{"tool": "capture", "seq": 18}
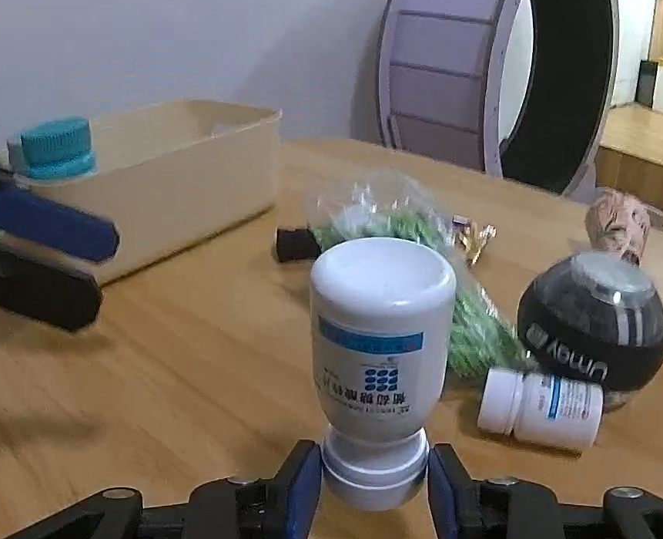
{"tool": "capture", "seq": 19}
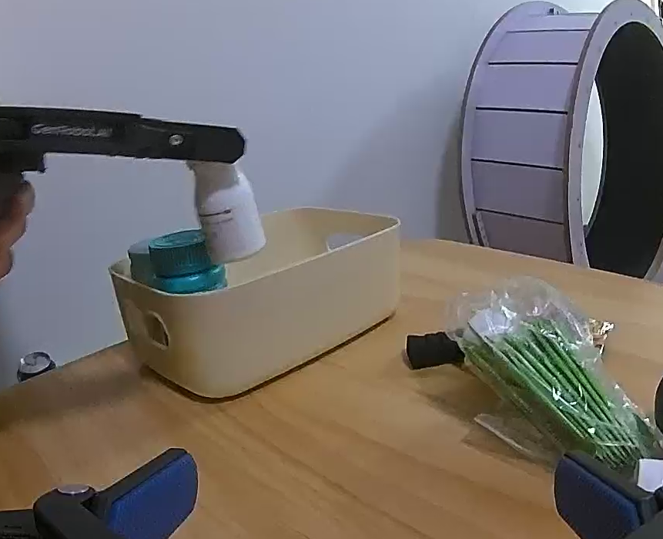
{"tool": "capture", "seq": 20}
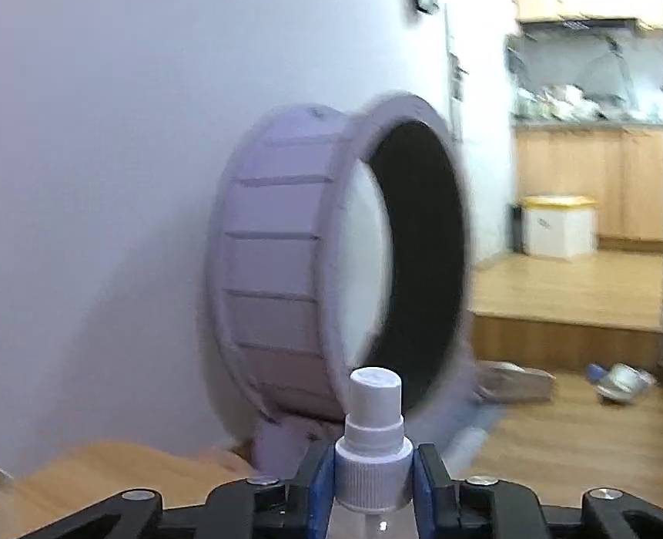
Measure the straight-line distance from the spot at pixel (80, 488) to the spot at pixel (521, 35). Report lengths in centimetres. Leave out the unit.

379.0

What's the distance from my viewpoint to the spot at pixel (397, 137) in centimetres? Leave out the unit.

144.9

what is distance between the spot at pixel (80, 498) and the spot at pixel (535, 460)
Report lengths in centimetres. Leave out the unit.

121.9

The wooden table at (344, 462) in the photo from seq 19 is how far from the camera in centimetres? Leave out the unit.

27.2

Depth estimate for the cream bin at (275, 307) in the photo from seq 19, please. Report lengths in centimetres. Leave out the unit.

34.1

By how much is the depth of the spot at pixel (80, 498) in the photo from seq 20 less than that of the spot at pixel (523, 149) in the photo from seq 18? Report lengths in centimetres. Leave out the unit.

128.3

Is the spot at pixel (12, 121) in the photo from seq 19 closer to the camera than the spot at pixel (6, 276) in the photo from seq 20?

yep

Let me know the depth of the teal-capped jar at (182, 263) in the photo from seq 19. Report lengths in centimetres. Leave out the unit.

33.4

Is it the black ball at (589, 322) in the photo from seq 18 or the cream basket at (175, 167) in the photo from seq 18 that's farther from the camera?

cream basket

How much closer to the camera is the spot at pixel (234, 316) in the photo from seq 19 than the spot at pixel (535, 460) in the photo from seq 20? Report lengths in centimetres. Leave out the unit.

102.1

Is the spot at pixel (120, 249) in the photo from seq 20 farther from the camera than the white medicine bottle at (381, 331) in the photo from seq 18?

yep

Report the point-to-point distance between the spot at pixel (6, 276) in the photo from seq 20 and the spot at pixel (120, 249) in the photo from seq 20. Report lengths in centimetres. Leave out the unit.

25.9

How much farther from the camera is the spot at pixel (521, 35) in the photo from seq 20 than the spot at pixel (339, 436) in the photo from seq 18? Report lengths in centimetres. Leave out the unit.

333.2

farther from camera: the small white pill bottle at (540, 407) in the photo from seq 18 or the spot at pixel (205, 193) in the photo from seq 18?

spot at pixel (205, 193) in the photo from seq 18

